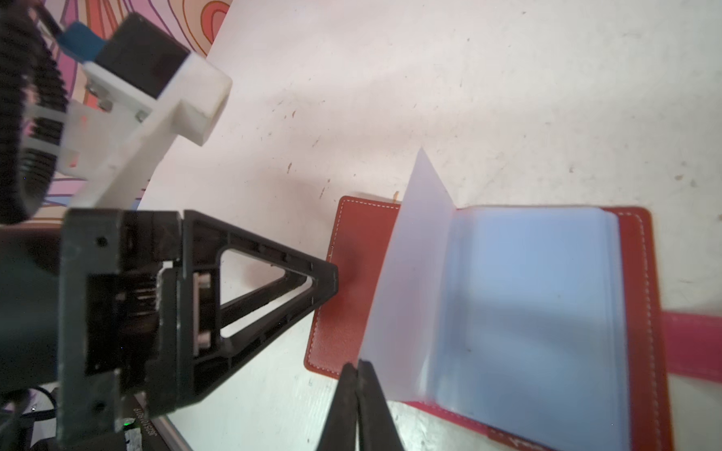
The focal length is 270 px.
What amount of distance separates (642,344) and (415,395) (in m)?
0.09

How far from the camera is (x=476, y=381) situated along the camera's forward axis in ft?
0.43

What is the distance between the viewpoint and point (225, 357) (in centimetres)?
10.5

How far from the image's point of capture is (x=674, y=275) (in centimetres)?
11.6

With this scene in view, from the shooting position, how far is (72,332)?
2.96 inches

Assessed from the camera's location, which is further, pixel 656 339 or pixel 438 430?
pixel 438 430

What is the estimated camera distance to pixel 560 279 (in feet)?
0.41

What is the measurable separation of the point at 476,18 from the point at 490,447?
255mm

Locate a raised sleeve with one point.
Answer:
[405, 273]

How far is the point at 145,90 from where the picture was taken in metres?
0.11

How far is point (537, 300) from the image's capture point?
0.420ft

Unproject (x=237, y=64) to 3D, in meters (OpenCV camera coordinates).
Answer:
(-0.190, -0.231, 0.406)

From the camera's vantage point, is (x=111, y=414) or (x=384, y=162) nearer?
(x=111, y=414)

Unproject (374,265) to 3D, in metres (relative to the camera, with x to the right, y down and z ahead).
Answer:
(0.008, 0.023, 0.170)

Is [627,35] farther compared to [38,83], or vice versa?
[627,35]

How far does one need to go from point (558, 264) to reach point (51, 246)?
207 millimetres

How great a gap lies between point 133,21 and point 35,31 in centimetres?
3.2

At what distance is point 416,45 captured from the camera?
8.95 inches
